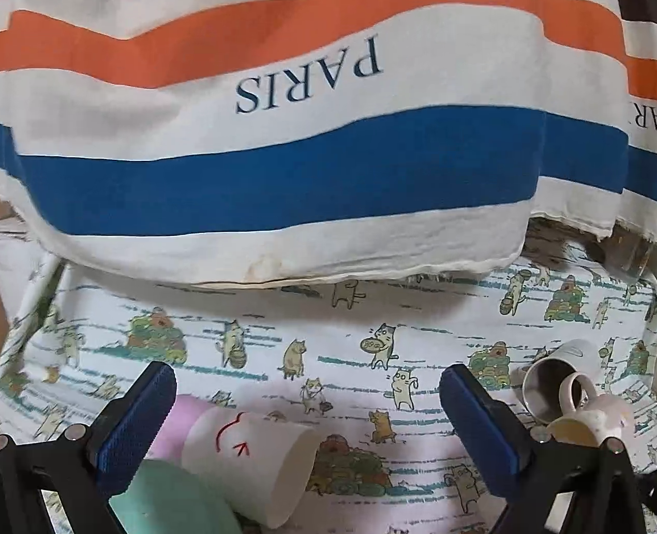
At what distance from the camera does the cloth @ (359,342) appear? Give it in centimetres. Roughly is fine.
About 33 cm.
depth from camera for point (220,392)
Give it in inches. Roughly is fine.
About 12 in.
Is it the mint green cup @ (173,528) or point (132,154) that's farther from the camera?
Point (132,154).
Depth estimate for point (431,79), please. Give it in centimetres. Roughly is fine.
About 16 cm.
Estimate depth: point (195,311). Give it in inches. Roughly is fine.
About 12 in.
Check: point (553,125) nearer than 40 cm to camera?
Yes.
